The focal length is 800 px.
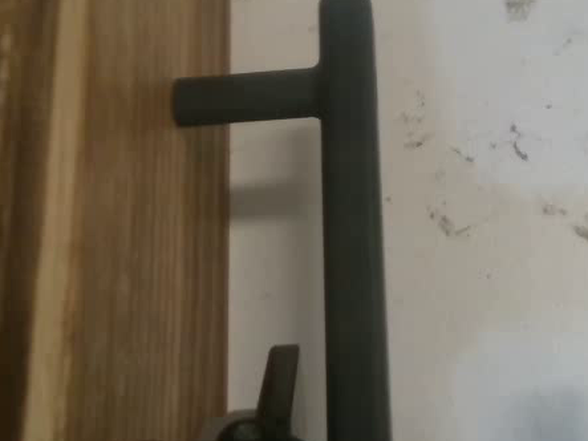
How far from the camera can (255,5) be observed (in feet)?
0.987

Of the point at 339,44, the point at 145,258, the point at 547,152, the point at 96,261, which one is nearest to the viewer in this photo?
the point at 96,261

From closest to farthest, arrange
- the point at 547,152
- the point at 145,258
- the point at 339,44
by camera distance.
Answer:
the point at 145,258, the point at 339,44, the point at 547,152

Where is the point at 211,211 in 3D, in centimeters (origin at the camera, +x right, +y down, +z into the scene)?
(-2.6, -0.3, 25.5)

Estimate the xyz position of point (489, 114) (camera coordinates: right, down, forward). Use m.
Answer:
(0.067, -0.036, 0.273)

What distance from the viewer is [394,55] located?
28.6cm

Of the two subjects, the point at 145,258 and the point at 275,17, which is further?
the point at 275,17

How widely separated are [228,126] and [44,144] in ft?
0.473

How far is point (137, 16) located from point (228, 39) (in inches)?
4.09

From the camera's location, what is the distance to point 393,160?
0.904 feet

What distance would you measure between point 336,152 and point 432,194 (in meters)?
0.070

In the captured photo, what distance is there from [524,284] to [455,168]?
4.6 cm

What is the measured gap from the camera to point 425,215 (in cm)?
26.8

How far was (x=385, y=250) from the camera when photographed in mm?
268

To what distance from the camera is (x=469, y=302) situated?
0.258 meters

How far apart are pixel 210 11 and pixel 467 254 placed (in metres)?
0.117

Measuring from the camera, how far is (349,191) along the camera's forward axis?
20.6 centimetres

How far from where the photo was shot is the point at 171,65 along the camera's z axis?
0.721 ft

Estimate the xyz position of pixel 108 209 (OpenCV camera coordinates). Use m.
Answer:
(-0.038, -0.002, 0.167)

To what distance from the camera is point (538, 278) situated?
0.256m

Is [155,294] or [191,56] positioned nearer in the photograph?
[155,294]

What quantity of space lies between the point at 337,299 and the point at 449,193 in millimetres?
87
